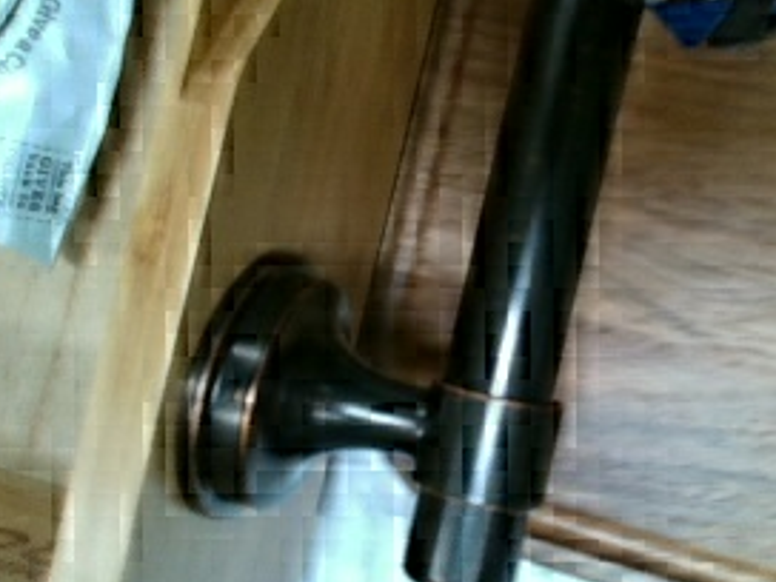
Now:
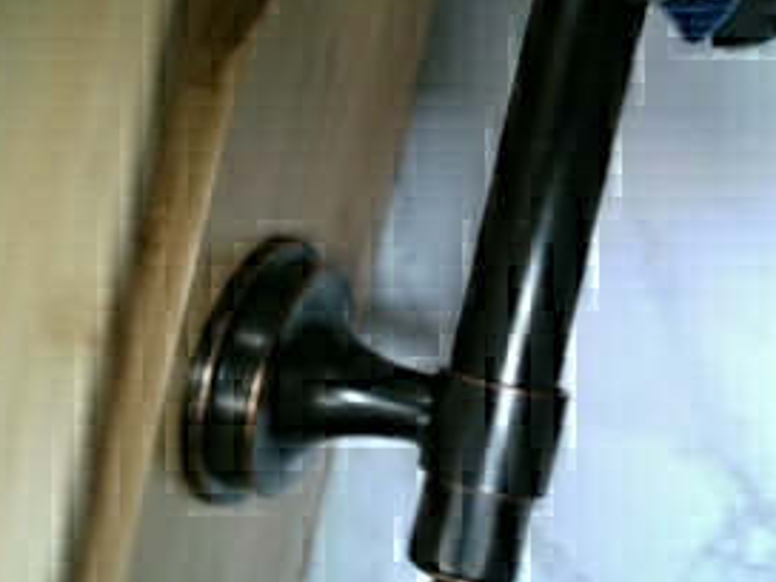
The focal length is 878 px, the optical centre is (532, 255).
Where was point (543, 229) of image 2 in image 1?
moved
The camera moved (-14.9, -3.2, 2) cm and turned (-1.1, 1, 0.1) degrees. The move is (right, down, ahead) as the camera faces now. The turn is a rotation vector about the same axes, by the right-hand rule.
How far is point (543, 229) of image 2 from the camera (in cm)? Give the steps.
In image 1: it moved, so can't triangulate
Estimated depth ≈ 14.0 cm
